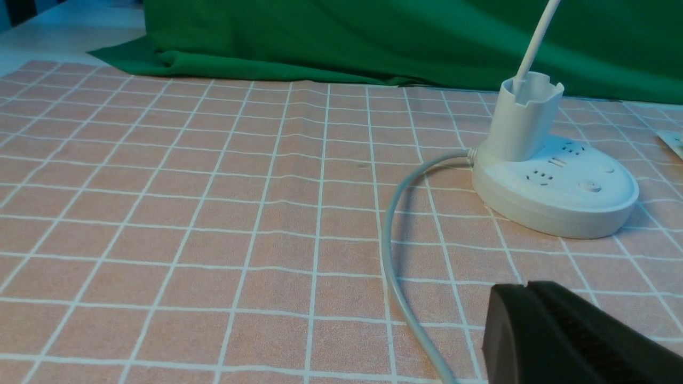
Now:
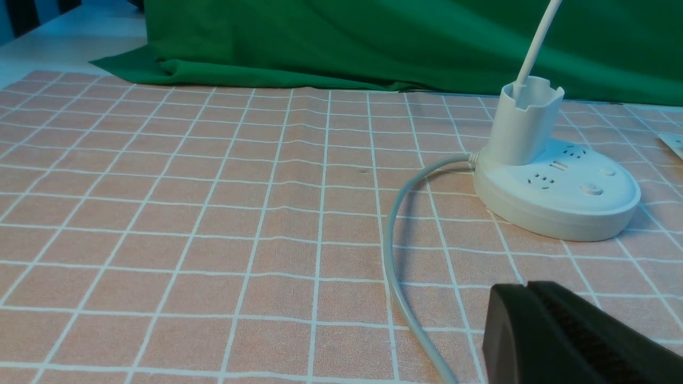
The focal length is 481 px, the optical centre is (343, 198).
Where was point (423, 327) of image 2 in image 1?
[421, 323]
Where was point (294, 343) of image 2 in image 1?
[292, 337]
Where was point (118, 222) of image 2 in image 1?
[115, 214]
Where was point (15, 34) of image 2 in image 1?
[12, 23]
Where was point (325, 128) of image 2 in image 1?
[324, 122]
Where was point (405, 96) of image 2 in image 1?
[405, 90]
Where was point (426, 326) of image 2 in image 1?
[423, 321]
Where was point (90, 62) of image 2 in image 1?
[88, 52]
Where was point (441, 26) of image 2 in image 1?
[442, 20]
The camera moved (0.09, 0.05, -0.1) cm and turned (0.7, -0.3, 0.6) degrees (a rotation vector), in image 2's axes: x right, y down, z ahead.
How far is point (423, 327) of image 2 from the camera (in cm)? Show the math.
In image 1: (421, 323)
Lens distortion: small
With the camera's turn undone = (421, 323) rotated by (-0.7, 0.3, -0.6) degrees = (425, 329)
Disparity in x = 425 - 423 = 2 px, too small to triangulate
Depth ≈ 29.8 cm
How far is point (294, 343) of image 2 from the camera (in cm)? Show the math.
In image 1: (292, 337)
Lens distortion: small
With the camera's turn undone = (292, 337) rotated by (-0.7, 0.3, -0.6) degrees = (296, 344)
Disparity in x = 296 - 294 = 2 px, too small to triangulate
Depth ≈ 28.3 cm
